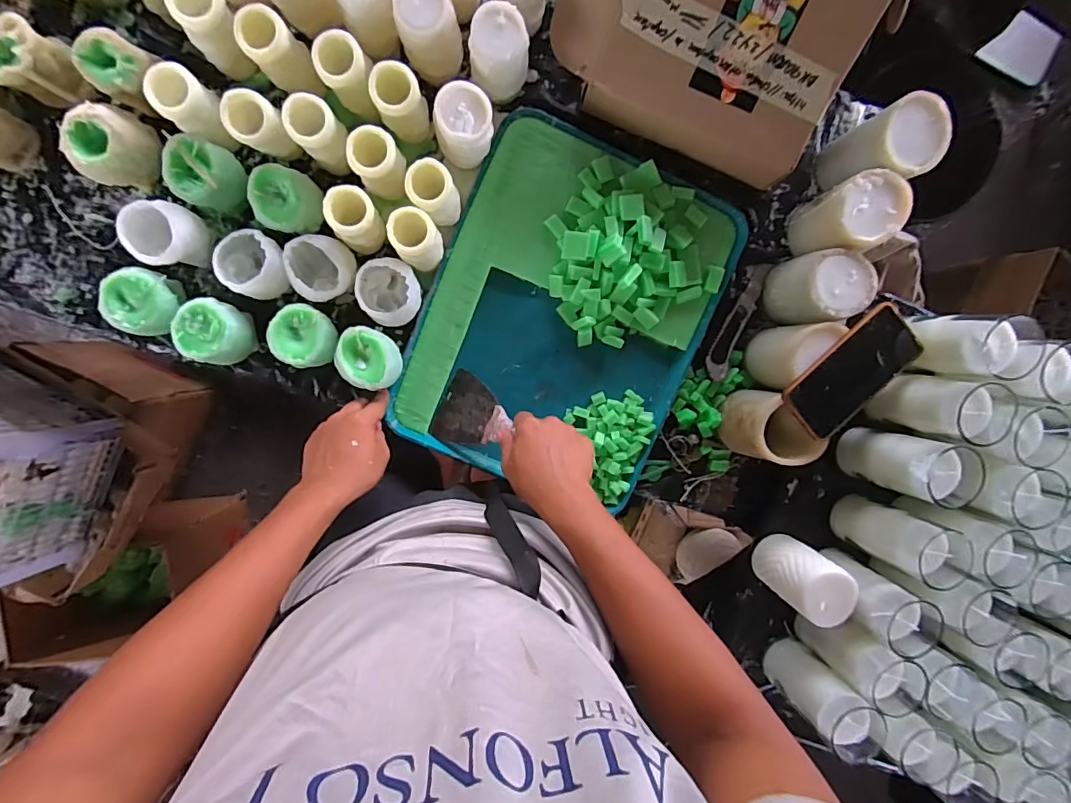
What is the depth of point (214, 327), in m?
0.549
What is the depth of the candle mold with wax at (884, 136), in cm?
58.2
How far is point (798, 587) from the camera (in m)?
0.553
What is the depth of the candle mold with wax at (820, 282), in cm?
59.4
